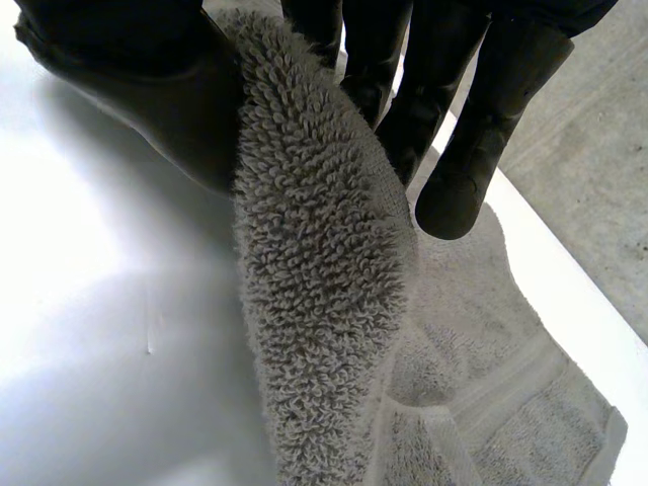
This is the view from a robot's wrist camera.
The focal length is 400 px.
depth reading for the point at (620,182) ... 55.2 centimeters
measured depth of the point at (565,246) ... 60.5 centimeters
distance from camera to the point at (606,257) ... 56.9 centimeters
